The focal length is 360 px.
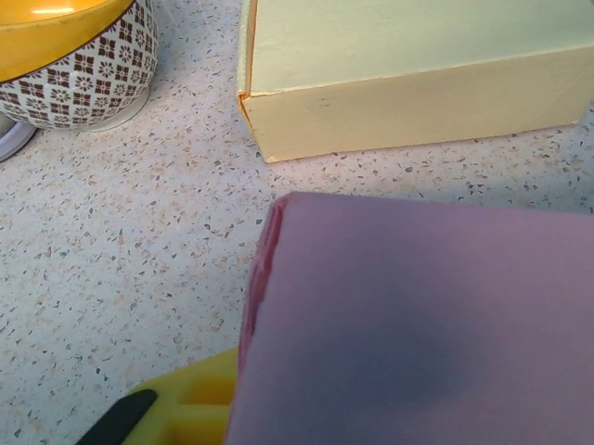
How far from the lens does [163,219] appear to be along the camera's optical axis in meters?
0.181

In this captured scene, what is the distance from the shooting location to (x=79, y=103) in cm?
17.6

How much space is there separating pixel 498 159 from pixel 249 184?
0.386 ft

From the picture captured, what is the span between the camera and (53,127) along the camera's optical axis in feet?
0.628

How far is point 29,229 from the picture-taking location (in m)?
0.194

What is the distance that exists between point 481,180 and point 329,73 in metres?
0.082

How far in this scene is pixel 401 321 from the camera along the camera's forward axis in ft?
0.137

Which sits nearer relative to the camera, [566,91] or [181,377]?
[181,377]

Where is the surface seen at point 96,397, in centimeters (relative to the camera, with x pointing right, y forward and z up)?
(-8.1, 14.4, -7.1)

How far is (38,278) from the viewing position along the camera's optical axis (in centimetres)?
17.7

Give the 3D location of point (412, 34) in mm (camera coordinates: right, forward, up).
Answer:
(49, 151, 79)

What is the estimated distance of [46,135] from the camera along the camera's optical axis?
0.753 ft

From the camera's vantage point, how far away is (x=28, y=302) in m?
0.172

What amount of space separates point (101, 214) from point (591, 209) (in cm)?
22.7

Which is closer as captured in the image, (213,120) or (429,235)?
(429,235)

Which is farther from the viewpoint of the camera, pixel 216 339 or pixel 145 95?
pixel 145 95

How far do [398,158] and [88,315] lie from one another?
0.161m

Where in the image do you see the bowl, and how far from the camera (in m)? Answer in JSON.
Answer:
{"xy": [74, 65], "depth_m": 0.158}
